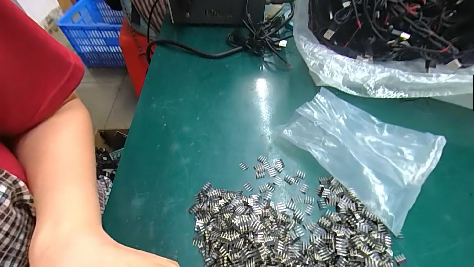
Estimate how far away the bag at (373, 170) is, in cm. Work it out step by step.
Endpoints: (301, 105), (414, 202)
True size ≈ 17.7 cm
Apparent size = √((414 − 301)² + (202 − 105)²) = 149 px
Focal length ≈ 220 px
Distance from the camera = focal length × true size / apparent size = 220 × 17.7 / 149 = 26.1 cm
